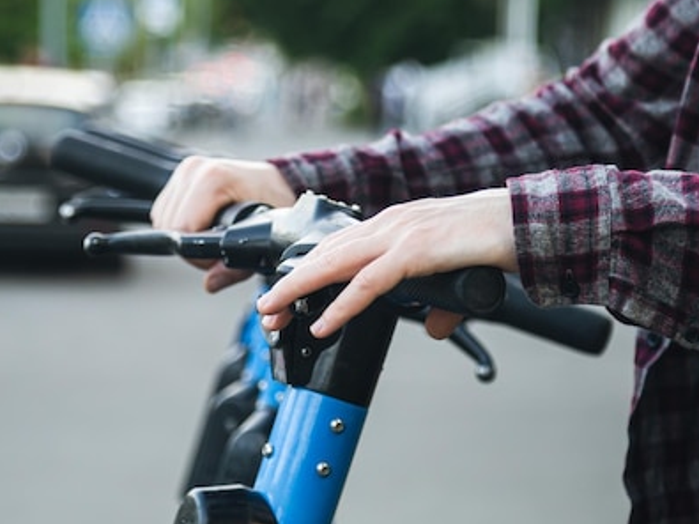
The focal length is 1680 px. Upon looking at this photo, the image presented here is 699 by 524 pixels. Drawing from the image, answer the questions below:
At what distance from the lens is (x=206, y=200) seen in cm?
163

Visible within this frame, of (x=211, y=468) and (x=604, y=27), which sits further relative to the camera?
(x=604, y=27)

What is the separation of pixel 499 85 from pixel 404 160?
31.5 m

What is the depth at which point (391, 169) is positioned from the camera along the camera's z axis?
1.83m

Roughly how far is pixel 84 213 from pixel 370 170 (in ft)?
1.02

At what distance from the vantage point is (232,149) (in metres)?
42.3

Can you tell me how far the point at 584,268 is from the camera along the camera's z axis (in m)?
1.22

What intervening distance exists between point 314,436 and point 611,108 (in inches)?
31.8

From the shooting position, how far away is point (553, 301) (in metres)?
1.22

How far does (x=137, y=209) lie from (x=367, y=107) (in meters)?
51.9

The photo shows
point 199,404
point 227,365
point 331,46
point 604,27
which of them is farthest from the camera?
point 331,46

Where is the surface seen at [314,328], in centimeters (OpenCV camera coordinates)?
(-2, 5, 119)

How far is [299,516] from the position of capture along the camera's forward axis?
4.12 ft

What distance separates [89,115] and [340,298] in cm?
1200

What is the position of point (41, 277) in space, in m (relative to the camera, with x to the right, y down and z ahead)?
(-2.42, 0.12, 13.25)

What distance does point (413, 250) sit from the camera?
114 centimetres

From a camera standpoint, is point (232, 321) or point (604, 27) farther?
point (604, 27)

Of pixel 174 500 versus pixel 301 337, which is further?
pixel 174 500

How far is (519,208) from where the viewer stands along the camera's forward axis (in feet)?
3.92

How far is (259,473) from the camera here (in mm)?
1308

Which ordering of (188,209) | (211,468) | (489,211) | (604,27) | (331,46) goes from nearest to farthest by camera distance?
(489,211) < (188,209) < (211,468) < (604,27) < (331,46)

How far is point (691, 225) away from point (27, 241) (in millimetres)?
11891

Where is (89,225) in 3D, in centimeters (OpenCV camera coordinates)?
(-185, -26, 1197)
